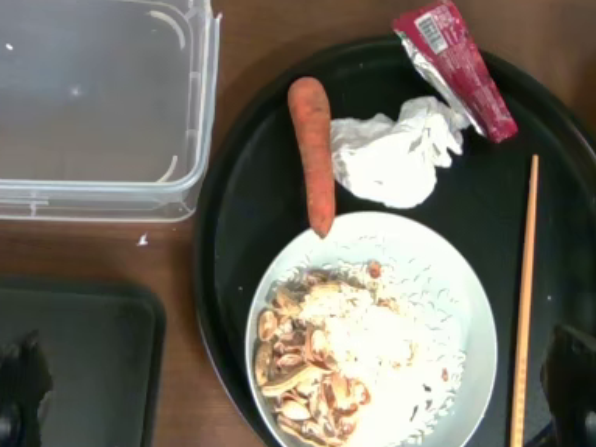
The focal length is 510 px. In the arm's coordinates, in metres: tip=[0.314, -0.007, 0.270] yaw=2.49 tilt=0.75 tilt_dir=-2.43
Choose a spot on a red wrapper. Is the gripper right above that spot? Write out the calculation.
Red wrapper: at (433, 33)
Going straight down, the gripper lands at: (227, 325)
Error right in the image ≈ 0.156 m
Error up in the image ≈ 0.232 m
Image right, in the arm's axes = (cos(yaw), sin(yaw)) = (cos(2.49), sin(2.49)) = (-0.795, 0.606)
Image up, in the arm's axes = (-sin(yaw), cos(yaw)) = (-0.606, -0.795)
Move = error right × image right + error up × image up = 0.156 × (-0.795, 0.606) + 0.232 × (-0.606, -0.795) = (-0.265, -0.090) m
Target = tip + move = (0.314, -0.007) + (-0.265, -0.090) = (0.049, -0.097) m
Length of the move = √((-0.265)² + (-0.090)²) = 0.280 m
Lined up (within 0.02 m)? 0.280 ≥ 0.02, so no
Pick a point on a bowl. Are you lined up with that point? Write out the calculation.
Bowl: at (371, 235)
Going straight down, the gripper lands at: (227, 325)
Error right in the image ≈ 0.106 m
Error up in the image ≈ 0.067 m
Image right, in the arm's axes = (cos(yaw), sin(yaw)) = (cos(2.49), sin(2.49)) = (-0.795, 0.606)
Image up, in the arm's axes = (-sin(yaw), cos(yaw)) = (-0.606, -0.795)
Move = error right × image right + error up × image up = 0.106 × (-0.795, 0.606) + 0.067 × (-0.606, -0.795) = (-0.125, 0.011) m
Target = tip + move = (0.314, -0.007) + (-0.125, 0.011) = (0.189, 0.004) m
Length of the move = √((-0.125)² + 0.011²) = 0.125 m
Lined up (within 0.02 m)? 0.125 ≥ 0.02, so no
